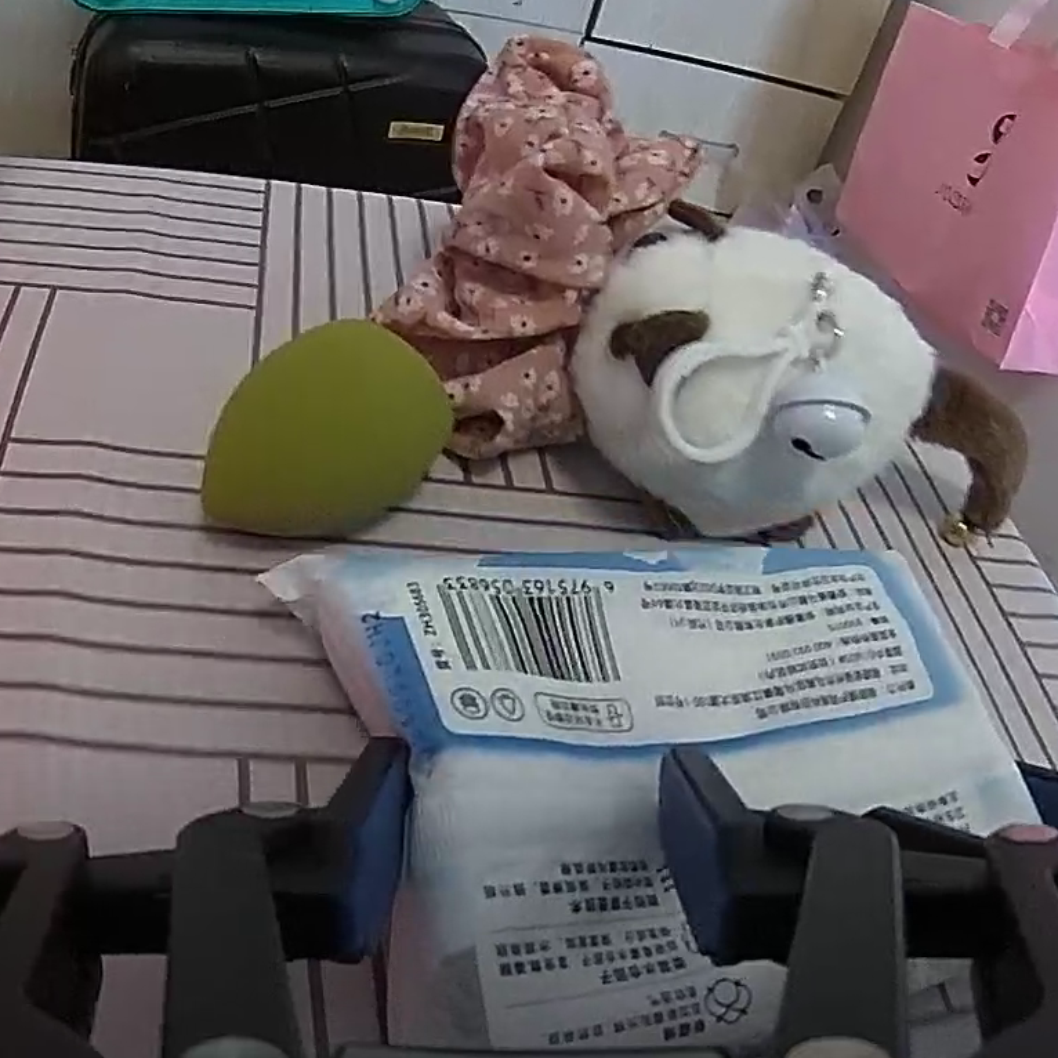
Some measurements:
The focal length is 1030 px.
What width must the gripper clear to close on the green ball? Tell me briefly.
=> Roughly 50 mm.
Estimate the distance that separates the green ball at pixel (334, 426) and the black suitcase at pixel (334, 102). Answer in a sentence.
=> I get 666 mm.
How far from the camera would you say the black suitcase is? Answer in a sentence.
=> It's about 768 mm away.
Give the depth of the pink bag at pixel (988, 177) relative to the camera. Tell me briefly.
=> Maybe 805 mm.
